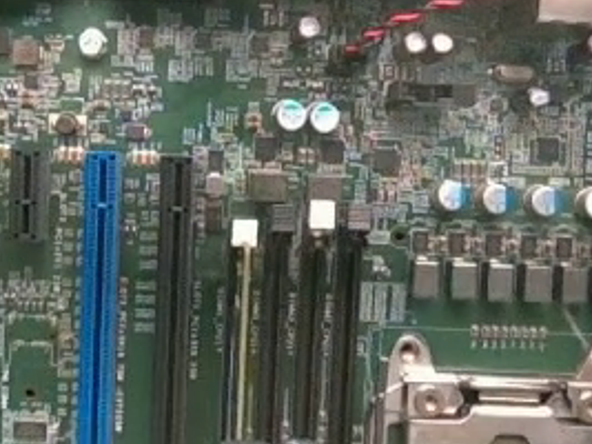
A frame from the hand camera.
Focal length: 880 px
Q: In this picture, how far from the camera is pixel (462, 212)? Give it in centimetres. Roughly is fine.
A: Approximately 25 centimetres.
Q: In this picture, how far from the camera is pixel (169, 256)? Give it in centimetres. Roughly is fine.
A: Approximately 24 centimetres.
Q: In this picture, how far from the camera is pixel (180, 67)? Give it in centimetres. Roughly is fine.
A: Approximately 24 centimetres.
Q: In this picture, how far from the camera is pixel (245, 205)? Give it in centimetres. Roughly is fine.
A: Approximately 25 centimetres.
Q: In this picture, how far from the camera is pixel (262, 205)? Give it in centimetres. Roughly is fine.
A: Approximately 25 centimetres.
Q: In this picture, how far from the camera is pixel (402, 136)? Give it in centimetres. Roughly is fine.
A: Approximately 25 centimetres.
